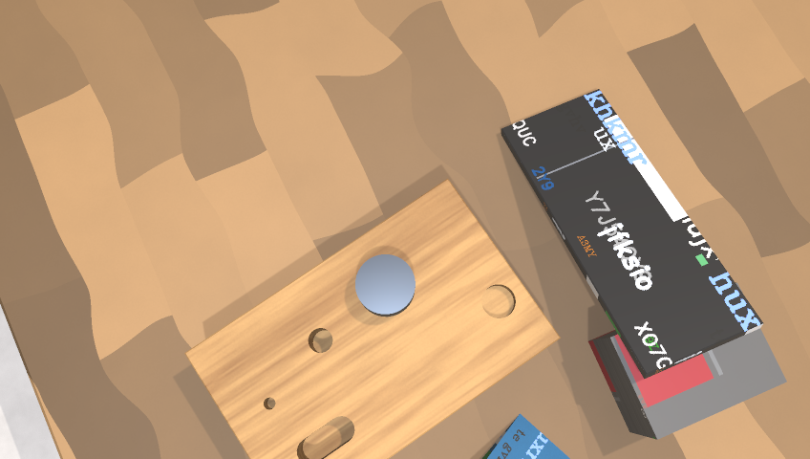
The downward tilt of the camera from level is 80°.
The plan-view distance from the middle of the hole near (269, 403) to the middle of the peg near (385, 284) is 7 cm.
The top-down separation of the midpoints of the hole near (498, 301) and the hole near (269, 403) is 11 cm.
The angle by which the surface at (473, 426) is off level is 0°.
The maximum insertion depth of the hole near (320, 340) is 2 cm.
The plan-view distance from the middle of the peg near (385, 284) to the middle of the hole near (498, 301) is 5 cm.
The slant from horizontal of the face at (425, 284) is 0°.
